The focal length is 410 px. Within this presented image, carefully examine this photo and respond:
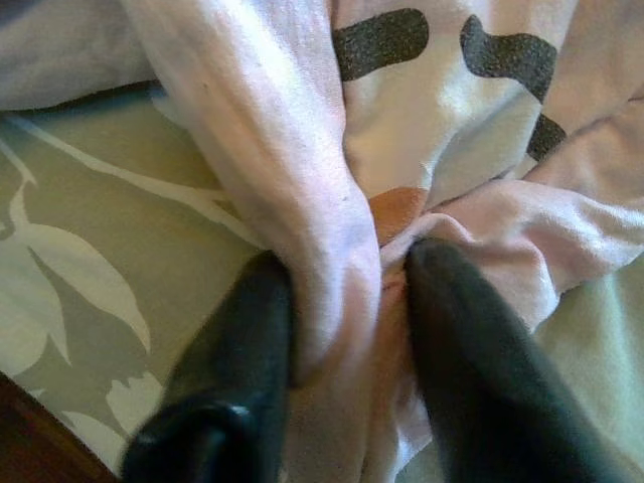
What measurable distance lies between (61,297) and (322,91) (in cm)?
8.4

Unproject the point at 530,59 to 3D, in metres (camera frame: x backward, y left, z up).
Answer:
(-0.080, -0.042, 0.036)

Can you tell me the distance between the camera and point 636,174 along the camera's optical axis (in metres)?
0.095

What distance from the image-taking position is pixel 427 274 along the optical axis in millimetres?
86

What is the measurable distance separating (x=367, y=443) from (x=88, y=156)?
0.097m

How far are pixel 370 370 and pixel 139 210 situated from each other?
2.68 inches

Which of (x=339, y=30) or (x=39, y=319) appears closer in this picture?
(x=339, y=30)

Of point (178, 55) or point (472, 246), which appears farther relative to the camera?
point (472, 246)

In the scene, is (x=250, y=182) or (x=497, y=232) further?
(x=497, y=232)

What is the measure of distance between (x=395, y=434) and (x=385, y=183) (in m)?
0.054

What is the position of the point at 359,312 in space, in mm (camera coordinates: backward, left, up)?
(-82, -8, -15)

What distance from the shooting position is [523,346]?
0.063 meters

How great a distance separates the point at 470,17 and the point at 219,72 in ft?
0.164

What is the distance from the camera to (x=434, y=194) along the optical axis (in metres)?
0.086

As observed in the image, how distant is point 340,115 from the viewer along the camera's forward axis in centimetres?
8.4

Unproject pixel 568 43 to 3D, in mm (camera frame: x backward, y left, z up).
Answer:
(-86, -53, 42)

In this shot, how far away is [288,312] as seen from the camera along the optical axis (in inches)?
3.01

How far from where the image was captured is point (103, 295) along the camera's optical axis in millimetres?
104

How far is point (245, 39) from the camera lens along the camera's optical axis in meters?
0.066

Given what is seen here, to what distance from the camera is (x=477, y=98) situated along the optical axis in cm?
7.9
